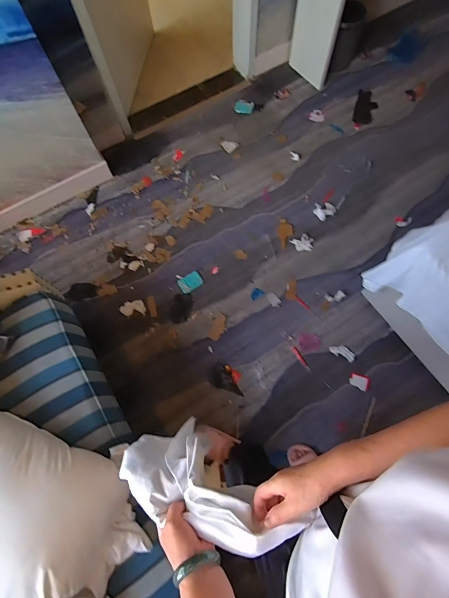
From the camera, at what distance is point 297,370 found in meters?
1.304

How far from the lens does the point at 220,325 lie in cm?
135.7

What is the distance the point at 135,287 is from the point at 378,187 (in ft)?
4.118

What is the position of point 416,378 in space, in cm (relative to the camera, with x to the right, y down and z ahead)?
(75.3, 31.2, 123.1)

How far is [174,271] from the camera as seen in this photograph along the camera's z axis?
1441 mm

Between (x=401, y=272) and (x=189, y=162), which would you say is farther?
(x=189, y=162)

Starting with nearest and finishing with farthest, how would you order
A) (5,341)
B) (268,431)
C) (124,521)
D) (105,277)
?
(124,521), (5,341), (268,431), (105,277)

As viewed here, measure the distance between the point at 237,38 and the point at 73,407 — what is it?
2080 millimetres

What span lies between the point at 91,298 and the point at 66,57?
1016 millimetres

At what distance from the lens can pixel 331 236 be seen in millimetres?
1493

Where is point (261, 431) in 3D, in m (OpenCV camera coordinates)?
(0.146, 0.519, 1.229)

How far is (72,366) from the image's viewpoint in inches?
37.29

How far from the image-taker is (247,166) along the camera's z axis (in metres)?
1.652

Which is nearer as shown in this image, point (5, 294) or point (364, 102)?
point (5, 294)

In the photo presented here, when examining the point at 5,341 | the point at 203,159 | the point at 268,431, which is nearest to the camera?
the point at 5,341

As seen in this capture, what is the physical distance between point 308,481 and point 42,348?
0.868m

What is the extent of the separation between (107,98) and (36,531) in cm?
169.8

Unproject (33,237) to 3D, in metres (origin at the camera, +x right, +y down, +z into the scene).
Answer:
(-0.923, -0.297, 1.516)

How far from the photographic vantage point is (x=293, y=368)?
1.305 m

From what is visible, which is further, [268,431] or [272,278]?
[272,278]

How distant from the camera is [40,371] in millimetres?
945

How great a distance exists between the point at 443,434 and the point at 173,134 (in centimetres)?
187.0

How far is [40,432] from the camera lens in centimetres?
81.8
